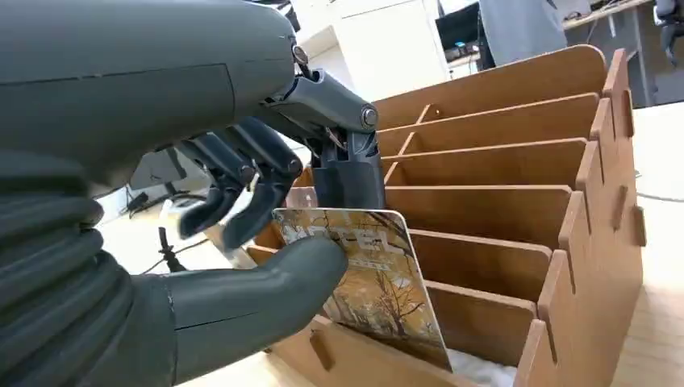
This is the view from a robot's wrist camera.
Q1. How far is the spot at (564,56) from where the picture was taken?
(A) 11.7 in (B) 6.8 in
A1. B

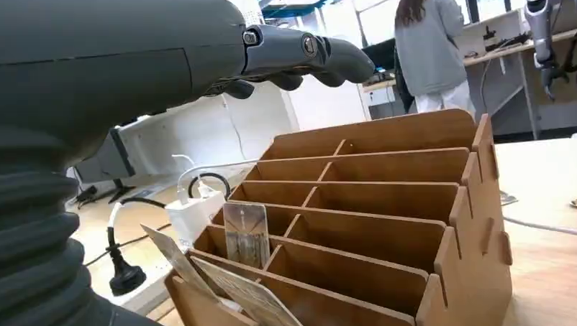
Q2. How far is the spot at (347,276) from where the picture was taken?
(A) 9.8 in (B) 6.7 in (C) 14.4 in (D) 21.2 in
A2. B

